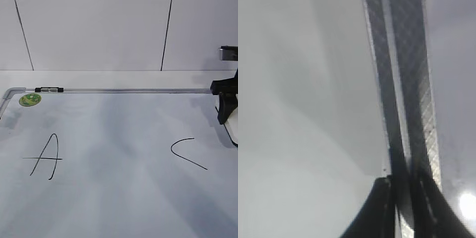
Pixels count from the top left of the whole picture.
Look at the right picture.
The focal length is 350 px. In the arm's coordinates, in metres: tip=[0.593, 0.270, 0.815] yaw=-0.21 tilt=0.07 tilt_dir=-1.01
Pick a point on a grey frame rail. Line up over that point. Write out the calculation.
Grey frame rail: at (398, 61)
Spot straight below the gripper: (401, 167)
Gap right in the image ≈ -0.001 m
Gap up in the image ≈ 0.042 m
Image right, in the arm's axes = (cos(yaw), sin(yaw)) = (cos(-0.21), sin(-0.21)) = (0.978, -0.208)
Image up, in the arm's axes = (-sin(yaw), cos(yaw)) = (0.208, 0.978)
Move = gap right × image right + gap up × image up = -0.001 × (0.978, -0.208) + 0.042 × (0.208, 0.978) = (0.008, 0.041) m
New position = tip + move = (0.593, 0.270) + (0.008, 0.041) = (0.601, 0.311) m
Length of the move = √(0.008² + 0.041²) = 0.042 m
Already lined up (within 0.02 m)? 0.042 ≥ 0.02, so no
